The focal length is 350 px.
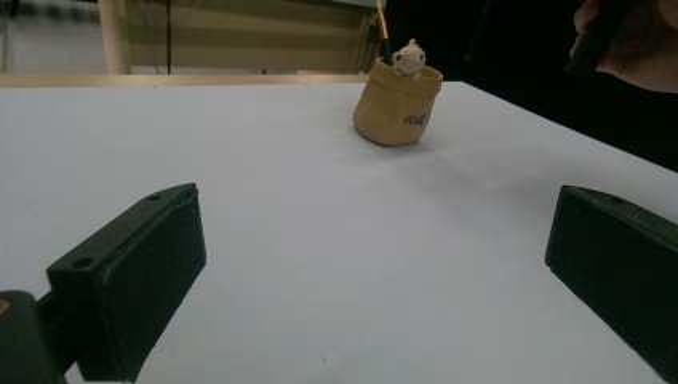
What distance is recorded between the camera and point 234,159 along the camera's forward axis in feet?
0.94

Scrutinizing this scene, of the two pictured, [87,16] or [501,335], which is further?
[87,16]

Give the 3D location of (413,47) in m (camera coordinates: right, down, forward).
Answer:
(0.069, -0.135, 0.323)

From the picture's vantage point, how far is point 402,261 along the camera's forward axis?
22.7 cm

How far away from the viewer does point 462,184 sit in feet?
1.11

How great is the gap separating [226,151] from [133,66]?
4.544 feet

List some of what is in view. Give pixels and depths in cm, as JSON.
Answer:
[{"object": "pot", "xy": [395, 108], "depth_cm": 34.8}]

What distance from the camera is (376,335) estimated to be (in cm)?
17.7

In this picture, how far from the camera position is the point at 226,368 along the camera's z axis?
0.485 feet

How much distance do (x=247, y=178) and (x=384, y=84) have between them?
17.0 cm

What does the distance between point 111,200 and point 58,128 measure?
106 millimetres

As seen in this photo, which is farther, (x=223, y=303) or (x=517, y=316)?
(x=517, y=316)

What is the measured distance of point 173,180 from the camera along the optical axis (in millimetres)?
245

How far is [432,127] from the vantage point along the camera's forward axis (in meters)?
0.46

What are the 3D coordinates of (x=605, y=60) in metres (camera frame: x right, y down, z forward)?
(0.245, -0.122, 0.317)

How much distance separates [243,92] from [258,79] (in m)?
0.13

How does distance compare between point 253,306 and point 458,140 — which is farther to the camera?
point 458,140

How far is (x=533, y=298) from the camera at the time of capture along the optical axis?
224 millimetres
